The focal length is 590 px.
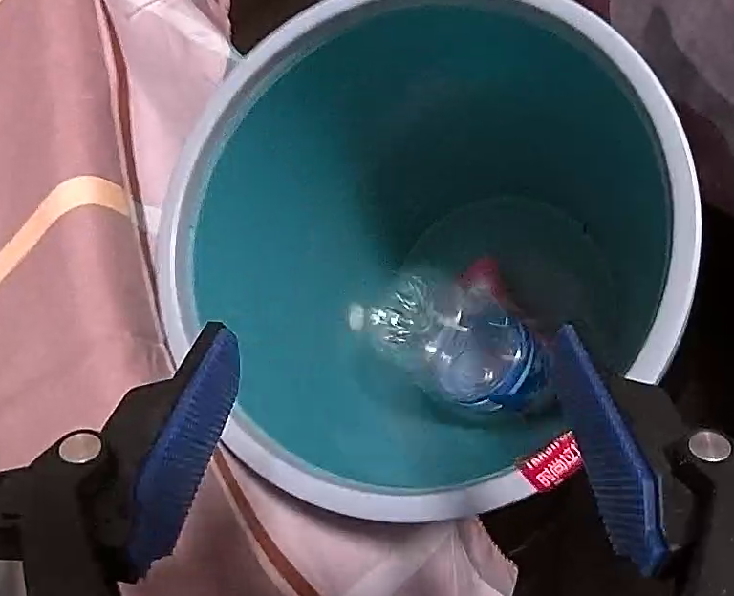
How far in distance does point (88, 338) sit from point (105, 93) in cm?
13.5

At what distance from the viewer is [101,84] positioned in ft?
0.883

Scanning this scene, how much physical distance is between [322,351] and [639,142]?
22.0cm

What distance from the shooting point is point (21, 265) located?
23.7 cm

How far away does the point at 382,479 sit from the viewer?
233 millimetres

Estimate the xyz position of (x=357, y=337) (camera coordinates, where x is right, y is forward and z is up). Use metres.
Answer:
(-0.006, 0.390, -0.026)

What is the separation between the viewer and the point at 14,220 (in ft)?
0.804

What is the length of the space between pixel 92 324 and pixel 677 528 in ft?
0.685

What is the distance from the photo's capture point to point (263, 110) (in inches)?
11.26

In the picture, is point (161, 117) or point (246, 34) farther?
point (246, 34)

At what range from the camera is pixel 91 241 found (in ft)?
0.743

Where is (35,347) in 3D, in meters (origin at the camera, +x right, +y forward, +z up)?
(-0.141, 0.224, -0.027)

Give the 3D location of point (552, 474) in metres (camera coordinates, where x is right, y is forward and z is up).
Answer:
(0.061, 0.187, -0.062)

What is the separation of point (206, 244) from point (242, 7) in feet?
2.584

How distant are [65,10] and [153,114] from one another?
8.3 centimetres

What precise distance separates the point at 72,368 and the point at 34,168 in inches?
4.02

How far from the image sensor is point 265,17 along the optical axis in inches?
34.73

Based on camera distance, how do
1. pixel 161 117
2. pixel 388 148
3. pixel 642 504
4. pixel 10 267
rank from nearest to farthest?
pixel 642 504 < pixel 10 267 < pixel 161 117 < pixel 388 148

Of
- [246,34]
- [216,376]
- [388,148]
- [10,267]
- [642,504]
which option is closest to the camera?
[642,504]

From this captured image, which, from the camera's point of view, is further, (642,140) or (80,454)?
(642,140)

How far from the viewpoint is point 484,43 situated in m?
0.260

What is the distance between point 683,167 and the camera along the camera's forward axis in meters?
0.184

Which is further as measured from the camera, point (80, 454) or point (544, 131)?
point (544, 131)
